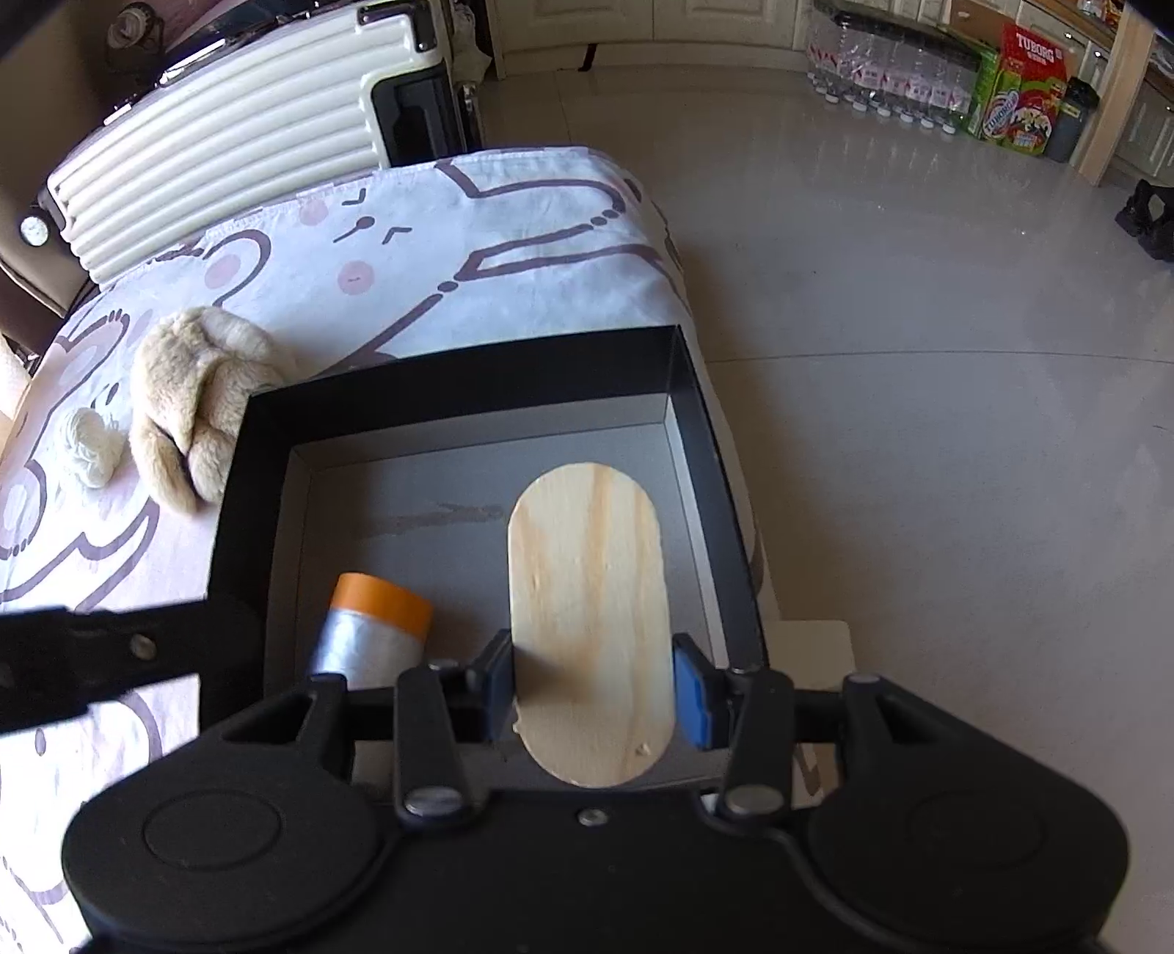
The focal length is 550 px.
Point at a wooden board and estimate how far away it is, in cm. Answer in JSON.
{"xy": [588, 601], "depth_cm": 13.4}
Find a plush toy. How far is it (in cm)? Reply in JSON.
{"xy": [202, 362], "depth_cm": 23.5}
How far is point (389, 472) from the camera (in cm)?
26.8
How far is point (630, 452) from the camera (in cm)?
26.9
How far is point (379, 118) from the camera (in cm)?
37.9
